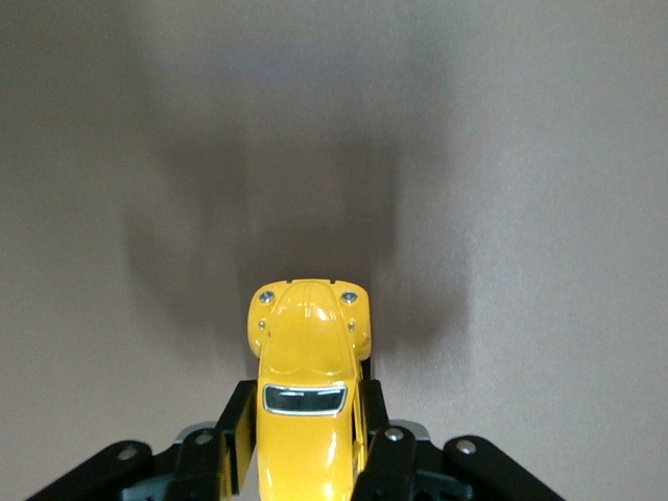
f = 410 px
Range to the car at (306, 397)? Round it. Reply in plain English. The distance between the lens and the car at (306, 397) is 0.12 m.
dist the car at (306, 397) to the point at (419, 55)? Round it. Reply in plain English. The direct distance between the car at (306, 397) and the point at (419, 55) works out to 0.13 m.
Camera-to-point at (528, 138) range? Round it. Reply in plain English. In this image, the depth of the point at (528, 138) is roughly 0.15 m.
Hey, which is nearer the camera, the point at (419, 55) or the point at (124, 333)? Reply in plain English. Comparing the point at (419, 55) with the point at (124, 333), the nearer to the camera is the point at (419, 55).
